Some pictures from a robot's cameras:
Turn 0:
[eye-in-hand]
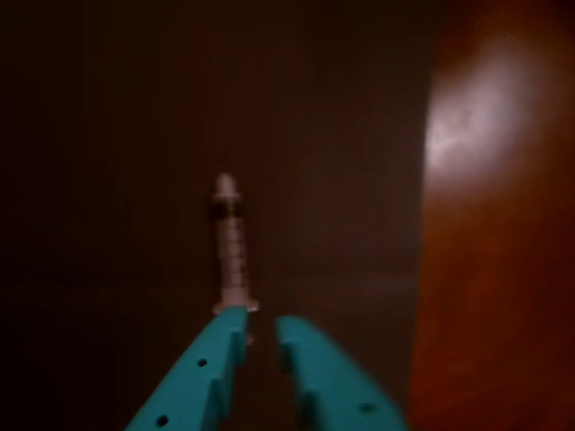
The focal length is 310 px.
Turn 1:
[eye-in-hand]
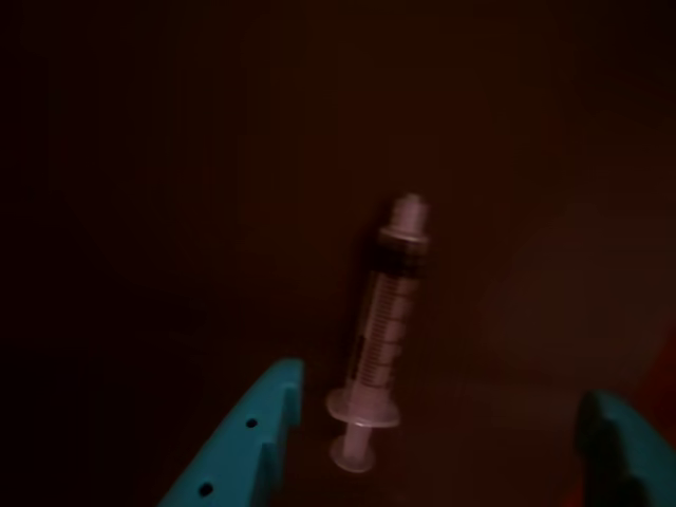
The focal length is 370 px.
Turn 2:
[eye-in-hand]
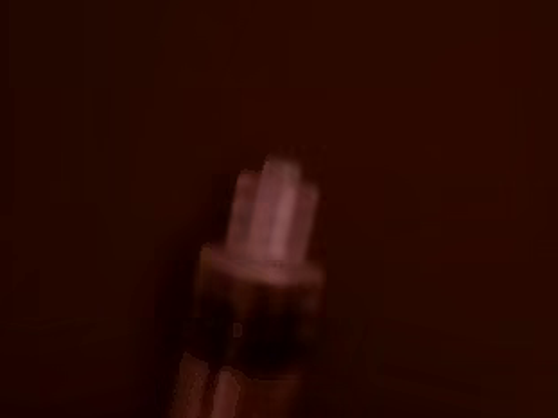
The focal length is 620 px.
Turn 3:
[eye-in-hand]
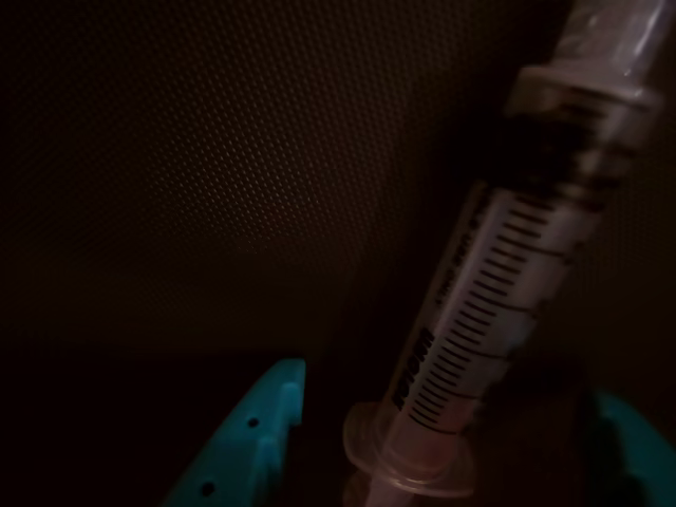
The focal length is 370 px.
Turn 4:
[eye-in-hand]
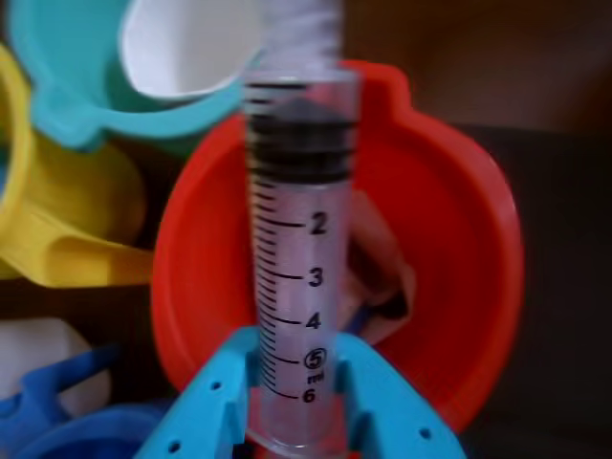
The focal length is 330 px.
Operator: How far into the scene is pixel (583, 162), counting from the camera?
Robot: 8.4 inches
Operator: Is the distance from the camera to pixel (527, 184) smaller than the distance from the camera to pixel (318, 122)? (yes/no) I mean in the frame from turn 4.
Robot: No
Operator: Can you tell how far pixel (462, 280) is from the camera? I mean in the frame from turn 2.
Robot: 5.5 inches
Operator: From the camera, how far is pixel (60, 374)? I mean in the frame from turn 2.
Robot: 5.5 inches
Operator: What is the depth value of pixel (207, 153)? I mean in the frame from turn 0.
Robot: 6.2 inches
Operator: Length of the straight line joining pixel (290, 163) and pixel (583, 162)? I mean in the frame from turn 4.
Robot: 9.3 inches
